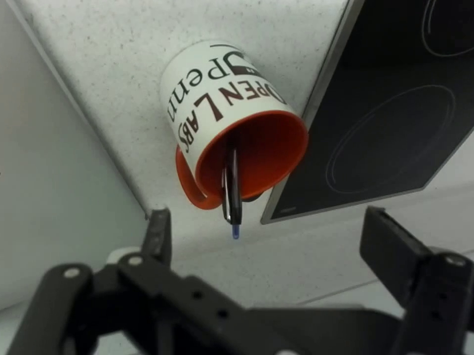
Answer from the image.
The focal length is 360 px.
<question>I'm curious how wide the mug at (218, 93) is. Report lengths in inches. Round it. Tell me briefly.</question>
<answer>Probably around 3 in.</answer>
<question>wondering how long the mug at (218, 93) is
Report lengths in inches. Round it. Answer in a sentence.</question>
<answer>That's around 5 in.</answer>
